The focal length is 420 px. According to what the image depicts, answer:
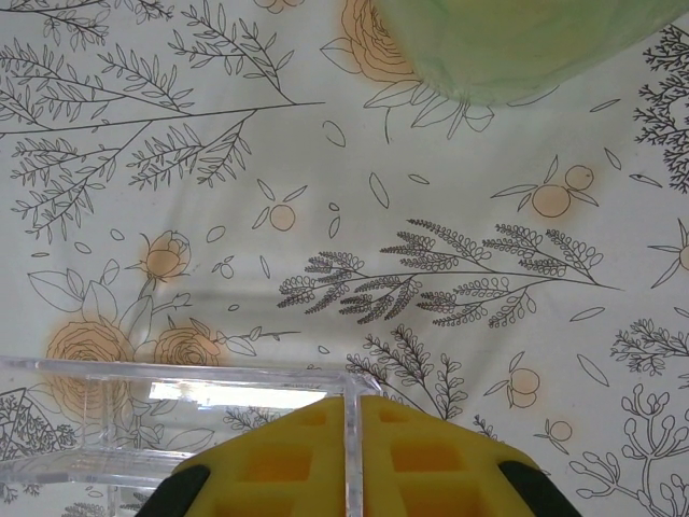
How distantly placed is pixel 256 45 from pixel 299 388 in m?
0.122

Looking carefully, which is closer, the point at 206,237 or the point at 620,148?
the point at 620,148

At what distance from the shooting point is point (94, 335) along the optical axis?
16.2 centimetres

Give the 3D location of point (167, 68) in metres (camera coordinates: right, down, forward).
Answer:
(-0.065, -0.069, 0.151)

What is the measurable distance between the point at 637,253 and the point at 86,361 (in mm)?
201

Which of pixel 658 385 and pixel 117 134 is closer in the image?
pixel 658 385

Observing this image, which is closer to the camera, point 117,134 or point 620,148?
point 620,148

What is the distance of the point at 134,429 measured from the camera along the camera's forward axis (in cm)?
16.1

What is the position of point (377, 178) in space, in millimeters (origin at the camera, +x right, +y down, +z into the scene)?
(10, -27, 143)

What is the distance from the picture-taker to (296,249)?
0.148 meters

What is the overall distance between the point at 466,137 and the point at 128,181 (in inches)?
4.82

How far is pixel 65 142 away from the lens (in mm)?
158

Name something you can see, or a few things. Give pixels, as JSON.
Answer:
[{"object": "clear plastic tray", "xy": [163, 378]}]

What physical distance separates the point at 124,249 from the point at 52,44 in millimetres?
82

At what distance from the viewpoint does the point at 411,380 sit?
0.145 meters

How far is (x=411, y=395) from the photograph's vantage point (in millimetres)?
145

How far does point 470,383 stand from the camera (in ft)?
0.467

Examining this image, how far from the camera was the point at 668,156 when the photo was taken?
129 mm
